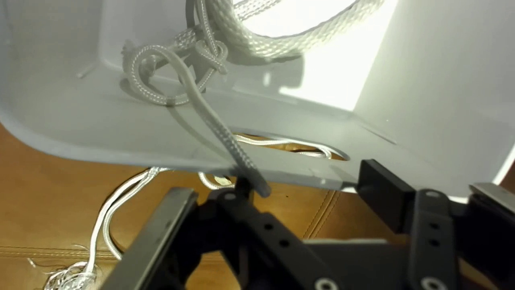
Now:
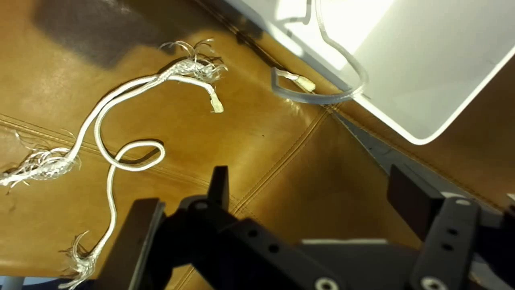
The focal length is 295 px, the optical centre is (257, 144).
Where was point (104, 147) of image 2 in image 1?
[117, 250]
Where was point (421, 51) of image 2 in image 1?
[443, 65]
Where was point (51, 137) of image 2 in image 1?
[65, 255]
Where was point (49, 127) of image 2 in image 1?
[60, 246]
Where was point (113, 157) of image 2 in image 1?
hidden
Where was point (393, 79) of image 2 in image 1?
[417, 106]
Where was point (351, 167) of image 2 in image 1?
hidden
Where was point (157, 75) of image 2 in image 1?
[148, 170]
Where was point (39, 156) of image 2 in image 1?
[59, 276]
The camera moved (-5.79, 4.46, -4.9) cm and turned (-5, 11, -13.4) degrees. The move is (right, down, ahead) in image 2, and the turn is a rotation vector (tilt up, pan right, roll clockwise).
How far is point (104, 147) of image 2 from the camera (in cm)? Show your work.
In image 1: (117, 250)
Lens distortion: small
Without the rotation = (117, 250) rotated by (5, -11, 13.4) degrees = (24, 188)
Parallax in x = 24 − 104 = -80 px
Pixels from centre = 24 − 257 = -233 px
Depth = (focal length × move right − pixels from centre × move ahead) ÷ parallax = (295 × (-5.79) − (-233) × (-4.9)) ÷ (-80) = (-1708.05 − 1141.7) ÷ (-80) = -2849.75 ÷ (-80) = 35.6 cm
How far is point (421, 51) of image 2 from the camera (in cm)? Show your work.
In image 1: (443, 65)
Lens distortion: small
Without the rotation = (443, 65) rotated by (5, -11, 13.4) degrees = (389, 82)
Parallax in x = 389 − 421 = -32 px
Pixels from centre = 389 − 257 = 132 px
Depth = (focal length × move right − pixels from centre × move ahead) ÷ parallax = (295 × (-5.79) − 132 × (-4.9)) ÷ (-32) = (-1708.05 − (-646.8)) ÷ (-32) = -1061.25 ÷ (-32) = 33.2 cm
